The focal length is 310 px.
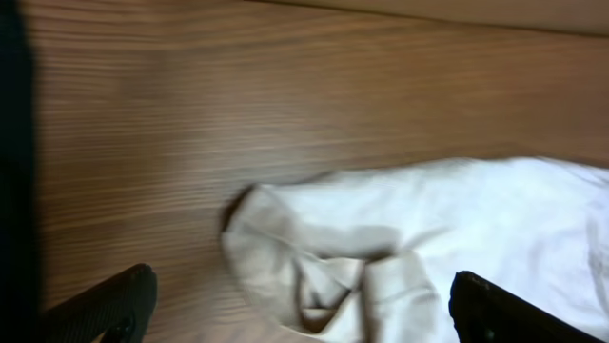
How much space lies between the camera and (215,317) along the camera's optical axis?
229mm

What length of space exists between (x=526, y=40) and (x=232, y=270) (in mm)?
407

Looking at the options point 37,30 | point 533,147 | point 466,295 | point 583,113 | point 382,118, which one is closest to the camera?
point 466,295

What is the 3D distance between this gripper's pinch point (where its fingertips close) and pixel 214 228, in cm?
15.5

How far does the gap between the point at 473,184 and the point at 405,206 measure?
86mm

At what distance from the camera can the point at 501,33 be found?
0.346 metres

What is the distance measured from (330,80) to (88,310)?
0.245 m

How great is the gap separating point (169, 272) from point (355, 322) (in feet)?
0.500

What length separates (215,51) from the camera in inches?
9.58

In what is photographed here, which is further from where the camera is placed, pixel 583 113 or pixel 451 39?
pixel 583 113

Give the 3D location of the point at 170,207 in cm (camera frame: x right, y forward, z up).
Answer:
(-9.8, 22.5, -2.5)

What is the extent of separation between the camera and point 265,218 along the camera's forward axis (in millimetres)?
247

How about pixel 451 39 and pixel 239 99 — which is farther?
pixel 451 39

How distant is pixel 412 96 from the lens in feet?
0.986

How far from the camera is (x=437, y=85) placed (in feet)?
1.021

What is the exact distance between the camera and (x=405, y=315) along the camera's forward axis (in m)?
0.242

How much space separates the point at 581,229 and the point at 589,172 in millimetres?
70

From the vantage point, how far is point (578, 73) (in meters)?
0.383

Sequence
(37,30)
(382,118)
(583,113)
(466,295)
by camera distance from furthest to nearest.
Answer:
1. (583,113)
2. (382,118)
3. (37,30)
4. (466,295)

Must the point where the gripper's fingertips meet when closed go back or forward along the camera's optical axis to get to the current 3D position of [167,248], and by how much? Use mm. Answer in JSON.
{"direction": "forward", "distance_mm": 127}

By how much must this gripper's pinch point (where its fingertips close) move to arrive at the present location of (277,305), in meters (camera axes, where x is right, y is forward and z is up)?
(-0.021, 0.149, -0.072)

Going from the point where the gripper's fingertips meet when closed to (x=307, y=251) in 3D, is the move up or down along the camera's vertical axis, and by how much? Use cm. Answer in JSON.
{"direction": "down", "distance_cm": 3.1}

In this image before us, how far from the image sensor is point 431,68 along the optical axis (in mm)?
310

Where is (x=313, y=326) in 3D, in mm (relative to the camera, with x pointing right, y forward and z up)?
(6, 250, -125)

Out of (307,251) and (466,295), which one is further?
(307,251)

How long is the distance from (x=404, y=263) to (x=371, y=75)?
17.0cm

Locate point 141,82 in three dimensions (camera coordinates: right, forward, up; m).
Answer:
(-0.120, 0.225, 0.066)
